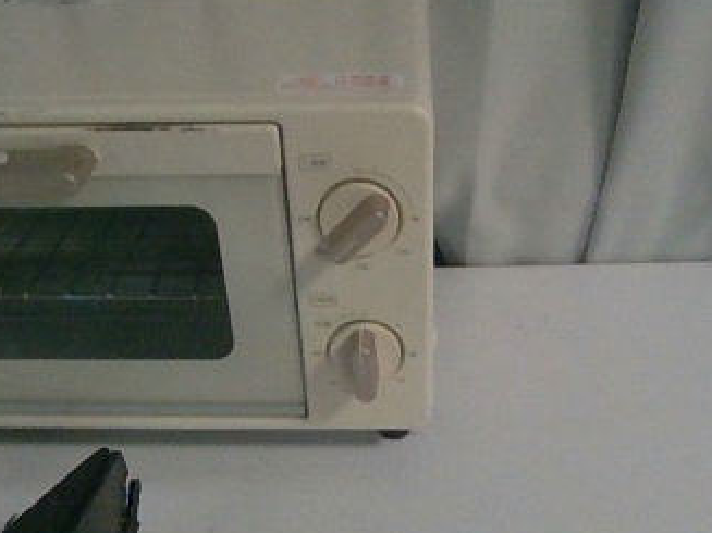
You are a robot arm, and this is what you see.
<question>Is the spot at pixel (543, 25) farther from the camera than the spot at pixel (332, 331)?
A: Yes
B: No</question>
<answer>A</answer>
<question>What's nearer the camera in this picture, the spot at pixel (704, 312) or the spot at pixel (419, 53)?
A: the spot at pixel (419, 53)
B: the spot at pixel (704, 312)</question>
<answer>A</answer>
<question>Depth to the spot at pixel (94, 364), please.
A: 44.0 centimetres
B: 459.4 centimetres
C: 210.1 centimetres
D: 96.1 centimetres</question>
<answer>A</answer>
